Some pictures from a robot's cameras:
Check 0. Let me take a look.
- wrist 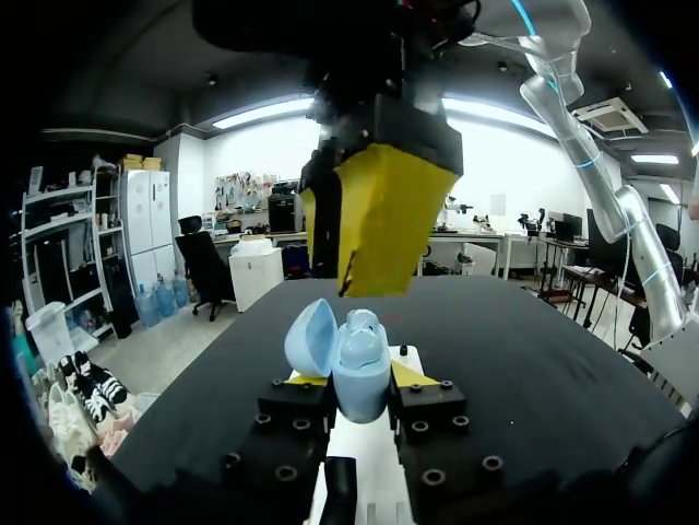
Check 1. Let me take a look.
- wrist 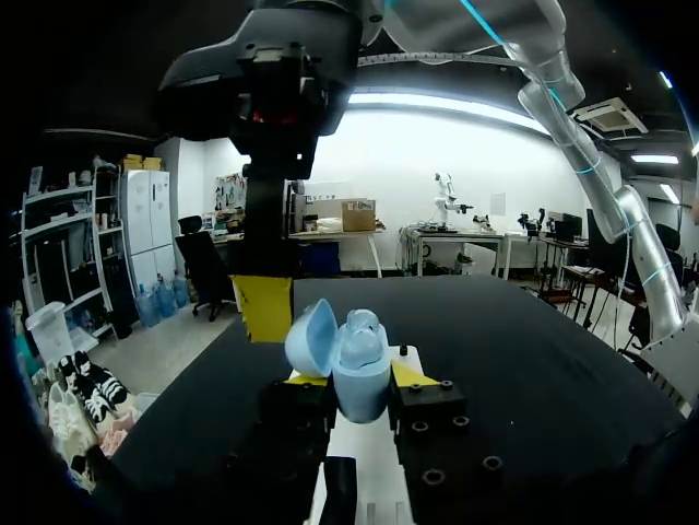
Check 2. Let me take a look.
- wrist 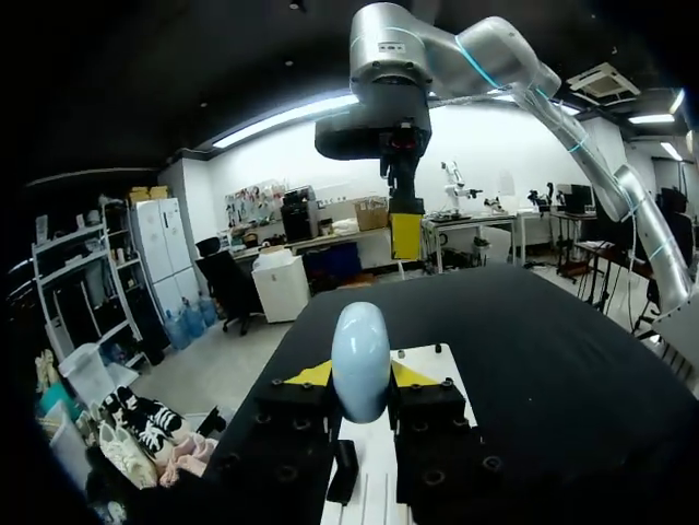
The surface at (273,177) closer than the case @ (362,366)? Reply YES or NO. NO
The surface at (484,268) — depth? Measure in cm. About 68 centimetres
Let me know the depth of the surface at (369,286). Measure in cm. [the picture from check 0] About 6 centimetres
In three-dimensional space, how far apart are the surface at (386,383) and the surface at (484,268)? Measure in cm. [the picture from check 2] About 71 centimetres
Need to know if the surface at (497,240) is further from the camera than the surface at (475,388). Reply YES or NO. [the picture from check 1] YES
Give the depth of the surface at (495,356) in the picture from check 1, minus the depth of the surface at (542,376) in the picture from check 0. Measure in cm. 6 centimetres
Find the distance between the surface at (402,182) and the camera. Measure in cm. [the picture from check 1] About 285 centimetres
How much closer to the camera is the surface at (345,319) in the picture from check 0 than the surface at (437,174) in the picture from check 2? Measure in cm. 236 centimetres
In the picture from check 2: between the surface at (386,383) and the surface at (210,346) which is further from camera The surface at (210,346)
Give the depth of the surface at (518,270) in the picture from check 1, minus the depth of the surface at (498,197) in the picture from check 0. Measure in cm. 70 centimetres
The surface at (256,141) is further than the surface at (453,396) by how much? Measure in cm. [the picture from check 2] About 280 centimetres
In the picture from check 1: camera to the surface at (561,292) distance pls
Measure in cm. About 220 centimetres
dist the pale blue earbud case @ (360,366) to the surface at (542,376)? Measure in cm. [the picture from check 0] About 29 centimetres
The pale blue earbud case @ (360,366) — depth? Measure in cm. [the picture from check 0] About 8 centimetres
